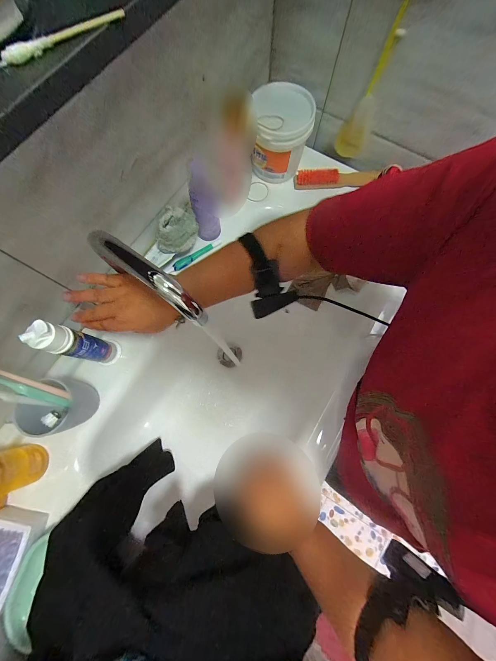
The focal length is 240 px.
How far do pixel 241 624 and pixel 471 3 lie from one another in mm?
778

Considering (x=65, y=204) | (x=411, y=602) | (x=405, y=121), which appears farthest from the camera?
(x=405, y=121)

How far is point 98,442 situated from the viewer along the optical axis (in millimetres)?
455

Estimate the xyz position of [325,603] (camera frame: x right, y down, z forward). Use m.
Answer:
(0.087, 0.306, 0.271)

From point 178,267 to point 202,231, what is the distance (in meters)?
0.087

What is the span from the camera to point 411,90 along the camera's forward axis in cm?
38.2

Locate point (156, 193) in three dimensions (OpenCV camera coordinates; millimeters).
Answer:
(-158, -235, 415)

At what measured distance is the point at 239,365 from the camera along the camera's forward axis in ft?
1.917

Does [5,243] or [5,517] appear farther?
[5,517]

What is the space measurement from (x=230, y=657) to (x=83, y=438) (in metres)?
0.373

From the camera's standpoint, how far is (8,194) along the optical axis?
26.4 centimetres

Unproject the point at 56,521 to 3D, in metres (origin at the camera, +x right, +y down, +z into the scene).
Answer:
(-0.305, 0.304, 0.383)

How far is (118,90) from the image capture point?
0.907 feet

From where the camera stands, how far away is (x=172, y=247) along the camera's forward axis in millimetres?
440

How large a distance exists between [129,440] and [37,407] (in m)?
0.178

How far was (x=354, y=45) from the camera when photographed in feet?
1.219

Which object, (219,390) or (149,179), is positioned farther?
(219,390)

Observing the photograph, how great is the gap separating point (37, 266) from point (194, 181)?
0.291 metres

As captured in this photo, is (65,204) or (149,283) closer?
(149,283)

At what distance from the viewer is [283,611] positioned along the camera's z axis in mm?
303

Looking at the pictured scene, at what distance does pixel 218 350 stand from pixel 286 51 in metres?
0.615

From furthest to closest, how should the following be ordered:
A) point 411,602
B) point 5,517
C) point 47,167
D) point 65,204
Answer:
point 5,517 > point 65,204 > point 47,167 > point 411,602

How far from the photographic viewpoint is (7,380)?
328 mm
